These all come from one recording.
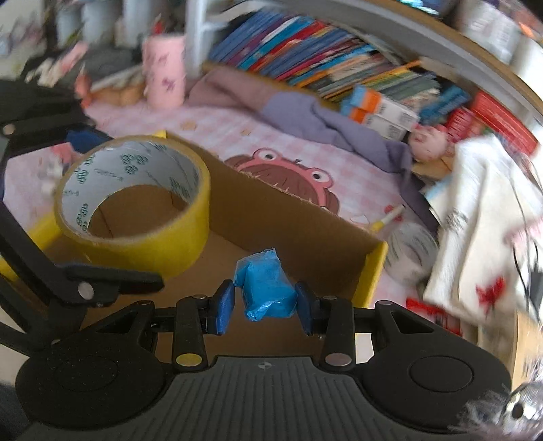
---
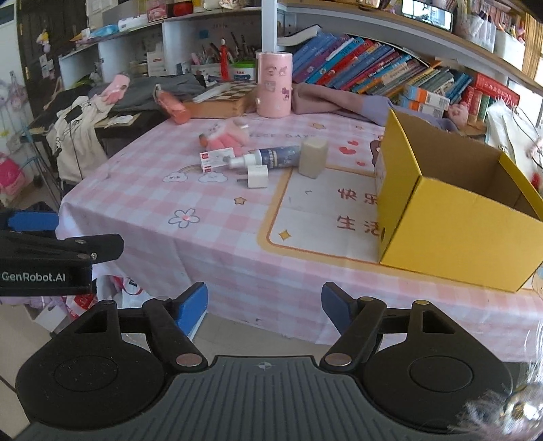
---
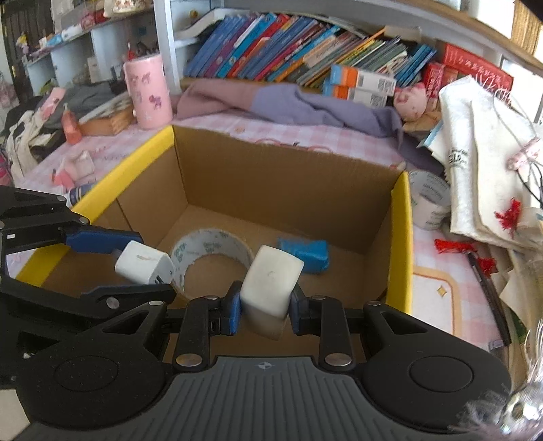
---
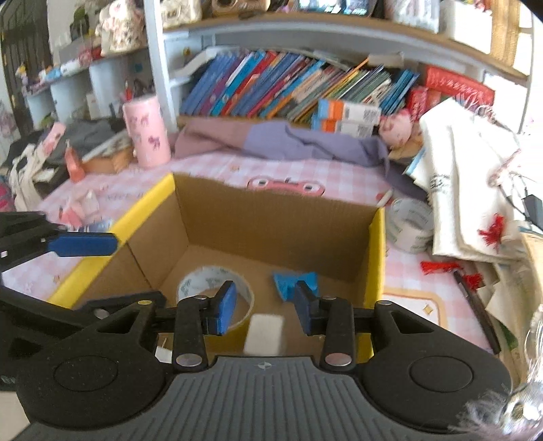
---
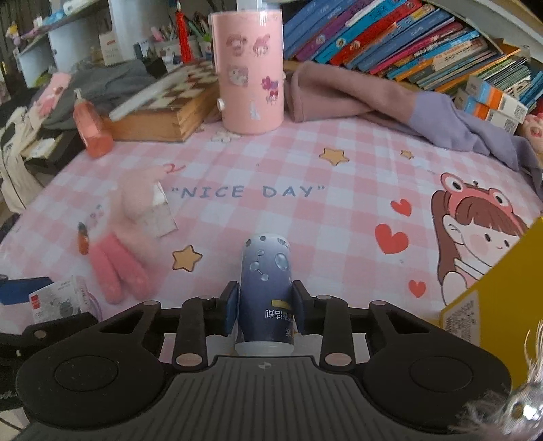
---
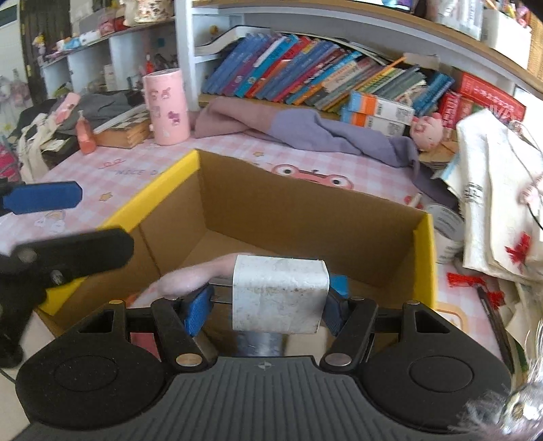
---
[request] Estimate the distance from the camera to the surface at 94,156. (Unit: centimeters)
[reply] 49.3
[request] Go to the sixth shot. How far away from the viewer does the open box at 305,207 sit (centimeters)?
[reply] 23.4
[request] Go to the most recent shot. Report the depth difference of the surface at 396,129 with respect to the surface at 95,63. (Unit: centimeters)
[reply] -39.5
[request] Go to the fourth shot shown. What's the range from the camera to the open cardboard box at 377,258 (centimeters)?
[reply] 17.9
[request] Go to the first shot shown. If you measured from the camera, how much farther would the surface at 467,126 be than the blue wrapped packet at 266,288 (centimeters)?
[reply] 27.0
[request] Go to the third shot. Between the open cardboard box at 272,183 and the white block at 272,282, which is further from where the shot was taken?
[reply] open cardboard box
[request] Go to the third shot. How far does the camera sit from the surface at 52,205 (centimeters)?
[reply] 12.3
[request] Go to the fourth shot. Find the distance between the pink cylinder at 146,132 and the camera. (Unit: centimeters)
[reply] 48.4
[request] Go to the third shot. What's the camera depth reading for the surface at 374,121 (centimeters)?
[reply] 45.3
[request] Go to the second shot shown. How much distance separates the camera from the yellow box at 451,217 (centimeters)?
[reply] 18.7
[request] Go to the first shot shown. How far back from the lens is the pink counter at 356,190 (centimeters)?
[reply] 40.2
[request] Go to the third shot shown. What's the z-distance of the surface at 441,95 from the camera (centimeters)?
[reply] 29.1
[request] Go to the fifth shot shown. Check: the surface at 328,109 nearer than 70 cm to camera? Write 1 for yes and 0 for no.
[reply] 1
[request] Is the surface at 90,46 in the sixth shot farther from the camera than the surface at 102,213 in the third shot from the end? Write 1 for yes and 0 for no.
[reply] 1
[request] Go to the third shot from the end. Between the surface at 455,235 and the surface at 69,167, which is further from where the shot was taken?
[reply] surface at 69,167
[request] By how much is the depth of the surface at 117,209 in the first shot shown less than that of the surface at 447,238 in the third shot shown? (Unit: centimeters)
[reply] 5.3
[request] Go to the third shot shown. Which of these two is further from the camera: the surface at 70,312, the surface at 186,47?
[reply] surface at 186,47
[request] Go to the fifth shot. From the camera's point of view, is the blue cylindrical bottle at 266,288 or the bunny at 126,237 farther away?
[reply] bunny
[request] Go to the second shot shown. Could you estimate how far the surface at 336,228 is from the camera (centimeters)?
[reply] 29.8
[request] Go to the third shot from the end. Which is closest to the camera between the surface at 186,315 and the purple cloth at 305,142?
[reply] surface at 186,315
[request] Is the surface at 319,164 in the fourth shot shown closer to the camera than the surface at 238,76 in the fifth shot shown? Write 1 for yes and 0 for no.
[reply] 0
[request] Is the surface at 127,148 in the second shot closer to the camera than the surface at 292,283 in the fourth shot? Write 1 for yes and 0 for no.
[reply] 0
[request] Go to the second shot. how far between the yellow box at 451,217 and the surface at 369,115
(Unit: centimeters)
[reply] 48.5
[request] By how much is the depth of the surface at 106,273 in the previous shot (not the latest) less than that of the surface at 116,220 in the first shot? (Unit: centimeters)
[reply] 6.6
